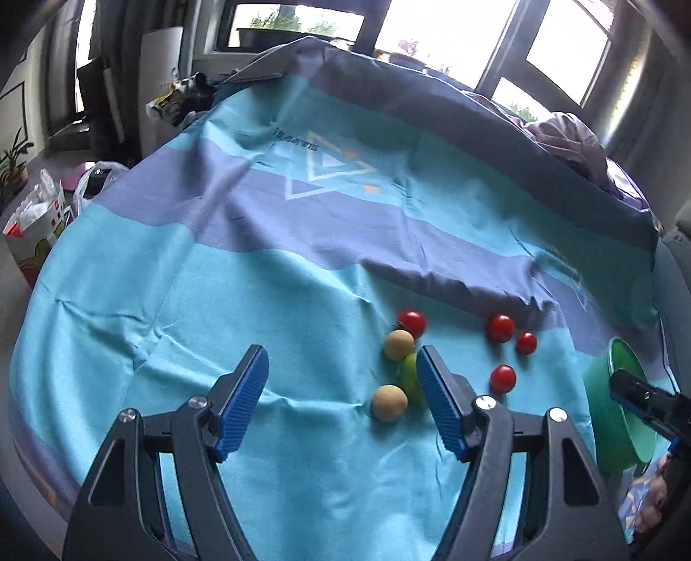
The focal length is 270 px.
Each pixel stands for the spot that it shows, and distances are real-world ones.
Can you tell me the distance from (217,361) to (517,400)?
28.4cm

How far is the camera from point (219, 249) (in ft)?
0.776

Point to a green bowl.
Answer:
(605,388)

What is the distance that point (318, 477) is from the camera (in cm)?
12.2

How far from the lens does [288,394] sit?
165 millimetres

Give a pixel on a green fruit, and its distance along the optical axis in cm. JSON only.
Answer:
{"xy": [408, 374], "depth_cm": 18.9}

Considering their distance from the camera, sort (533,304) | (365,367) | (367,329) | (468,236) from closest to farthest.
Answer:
(365,367) → (367,329) → (533,304) → (468,236)

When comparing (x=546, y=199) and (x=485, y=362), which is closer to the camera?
(x=485, y=362)

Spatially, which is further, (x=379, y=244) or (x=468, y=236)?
(x=468, y=236)

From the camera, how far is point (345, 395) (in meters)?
0.158

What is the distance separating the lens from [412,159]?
0.453 m

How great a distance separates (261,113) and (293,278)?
358mm

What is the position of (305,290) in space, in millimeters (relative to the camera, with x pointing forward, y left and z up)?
(208, 32, -6)

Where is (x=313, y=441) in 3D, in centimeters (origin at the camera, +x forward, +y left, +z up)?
(13.9, 2.0, -9.6)

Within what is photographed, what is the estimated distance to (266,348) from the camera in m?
0.187

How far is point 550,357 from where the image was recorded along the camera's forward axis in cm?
24.8

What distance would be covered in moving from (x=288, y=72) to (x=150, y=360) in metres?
0.529

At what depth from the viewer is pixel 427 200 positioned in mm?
411

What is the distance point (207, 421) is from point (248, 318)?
0.140 m
